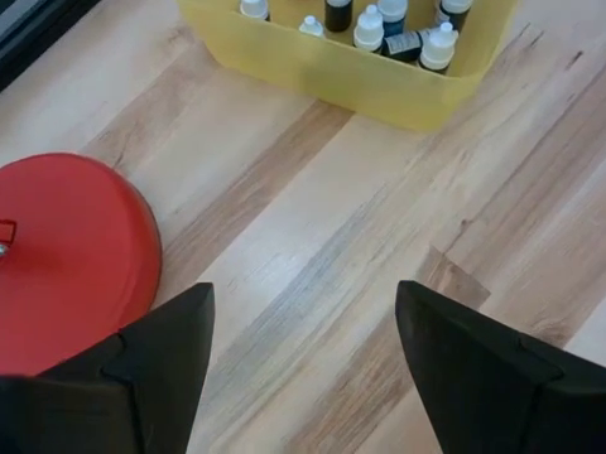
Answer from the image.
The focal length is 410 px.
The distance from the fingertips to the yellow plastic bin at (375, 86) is 16 cm.
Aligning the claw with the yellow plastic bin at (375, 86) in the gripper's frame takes 5 cm to the right and 5 cm up.
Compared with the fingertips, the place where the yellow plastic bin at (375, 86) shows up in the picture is higher.
